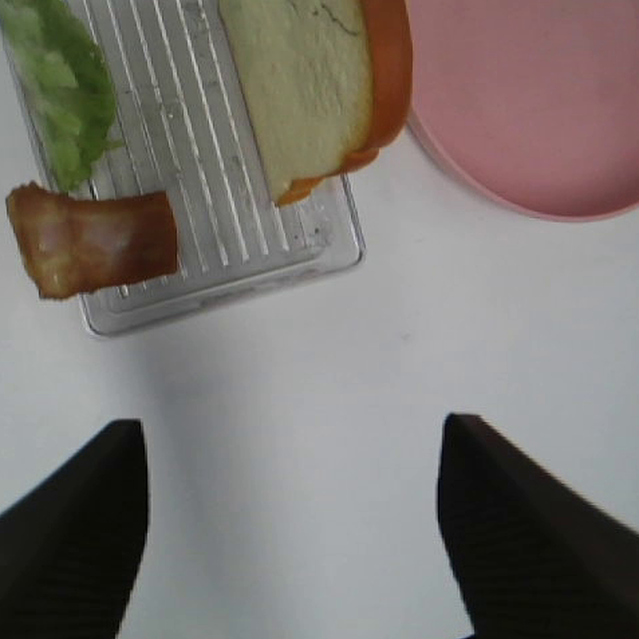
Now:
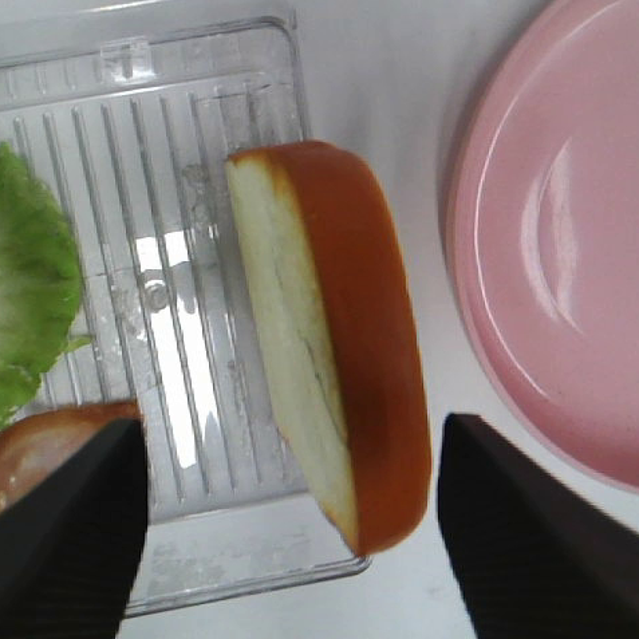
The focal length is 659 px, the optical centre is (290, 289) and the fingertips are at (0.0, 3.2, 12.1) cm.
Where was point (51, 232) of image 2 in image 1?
[88, 55]
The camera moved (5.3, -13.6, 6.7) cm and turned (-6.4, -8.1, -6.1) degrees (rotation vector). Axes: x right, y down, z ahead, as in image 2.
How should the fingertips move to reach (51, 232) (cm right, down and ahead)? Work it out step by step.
In image 1: (88, 55)
Lens distortion: small
Without the rotation = (88, 55) rotated by (6.4, 8.1, 6.1) degrees = (209, -39)
Disparity in y = -39 - 232 = -271 px
Pixels from centre = -39 - 289 = -328 px
Depth = (focal length * move down - pixels from centre * move ahead) / disparity = (659 * (-13.6) - (-328) * 6.7) / (-271) = (-8962.4 - (-2197.6)) / (-271) = -6764.8 / (-271) = 25.0 cm
Right of the camera = (x - centre x) * depth / focal length = (51 - 290) * 25.0 / 659 = -9.1 cm
Down from the camera = (y - centre y) * depth / focal length = (232 - 289) * 25.0 / 659 = -2.2 cm
Offset = (right, down, depth) - fingertips = (-9.1, -2.2, 25.0) - (0.0, 3.2, 12.1) = (-9.1, -5.4, 12.9) cm
Between the fingers? no
